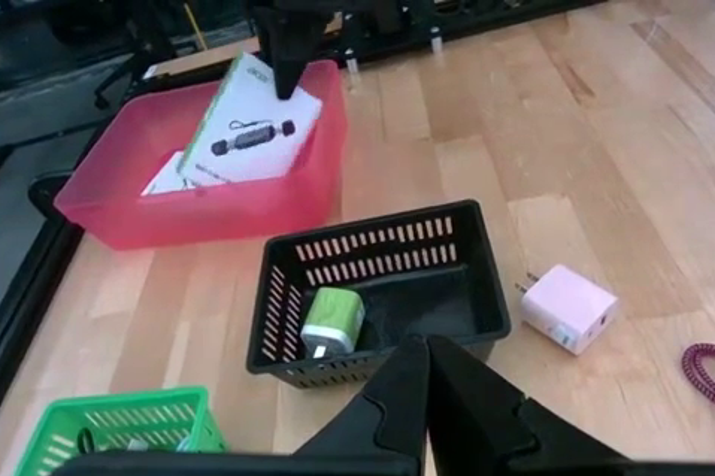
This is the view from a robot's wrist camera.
the depth at the pink cube (inches)?
11.5 in.
How wide does the pink cube measure (inches)?
2.0 in.
